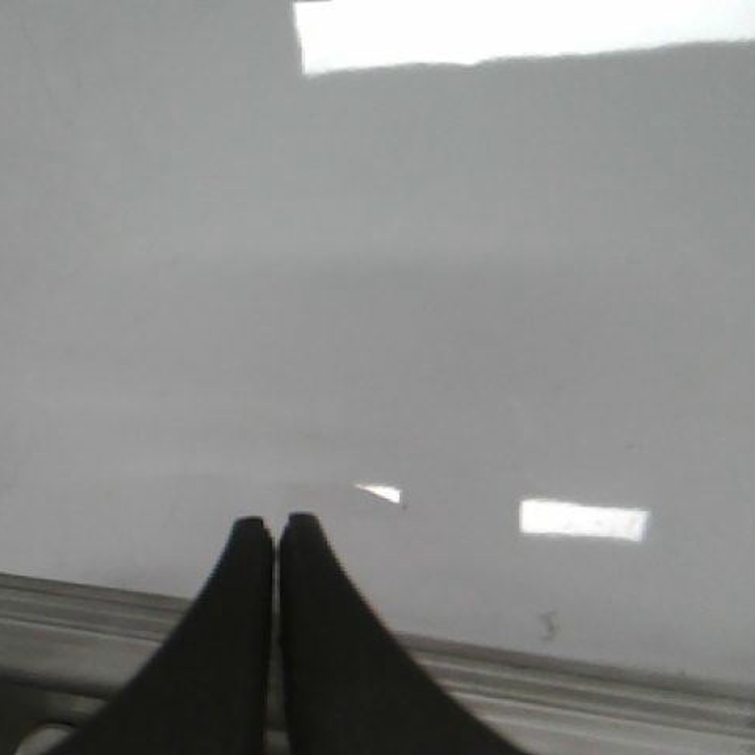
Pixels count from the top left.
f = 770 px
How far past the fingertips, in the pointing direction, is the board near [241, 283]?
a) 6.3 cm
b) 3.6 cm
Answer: a
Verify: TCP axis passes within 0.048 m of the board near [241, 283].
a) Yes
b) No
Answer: a
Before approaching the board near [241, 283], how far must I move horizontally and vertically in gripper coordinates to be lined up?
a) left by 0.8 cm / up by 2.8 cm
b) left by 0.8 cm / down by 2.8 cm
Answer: a
